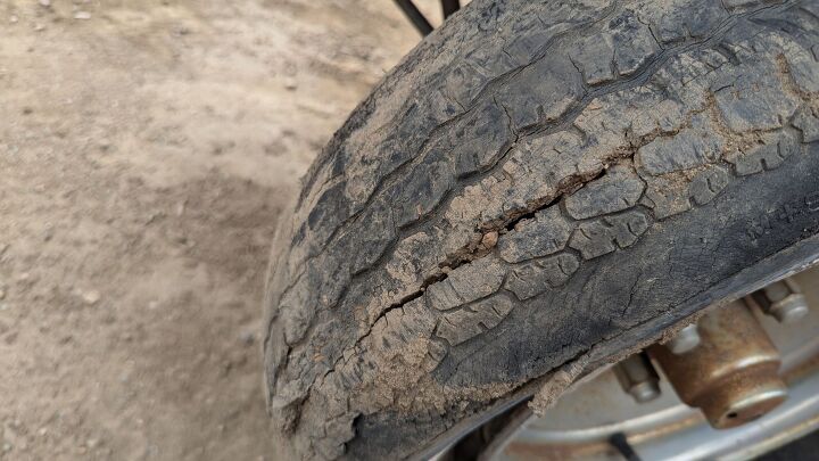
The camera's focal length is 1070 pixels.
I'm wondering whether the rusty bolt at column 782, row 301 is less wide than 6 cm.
yep
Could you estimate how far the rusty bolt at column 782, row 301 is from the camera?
around 611 mm
